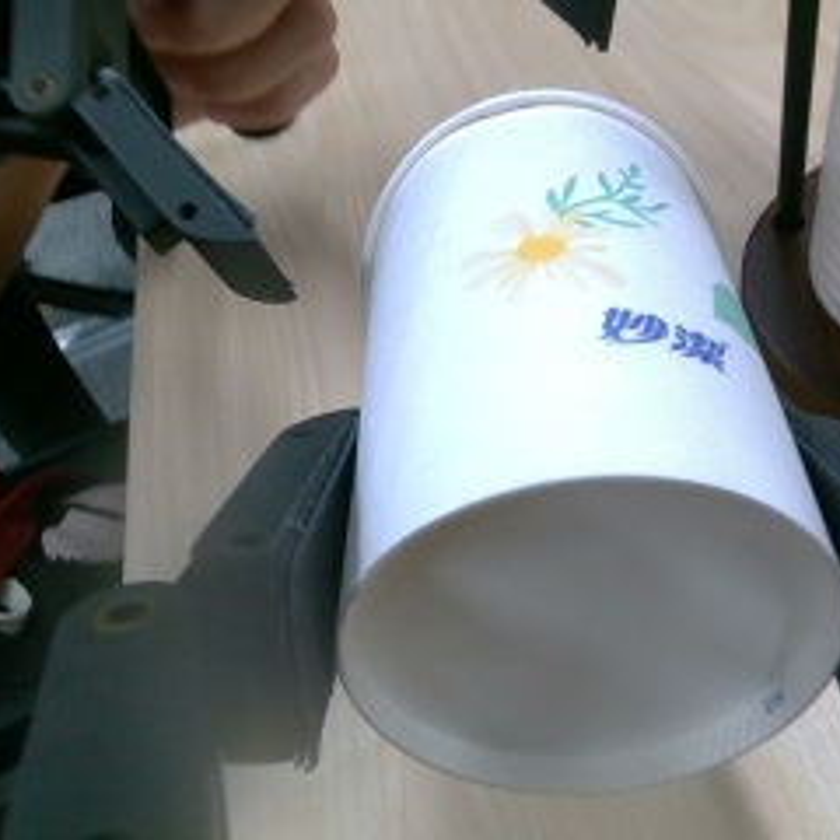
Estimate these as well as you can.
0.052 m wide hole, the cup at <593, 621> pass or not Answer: Yes
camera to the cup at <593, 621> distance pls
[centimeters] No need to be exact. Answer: Around 7 cm
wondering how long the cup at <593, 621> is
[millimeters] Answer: Around 84 mm
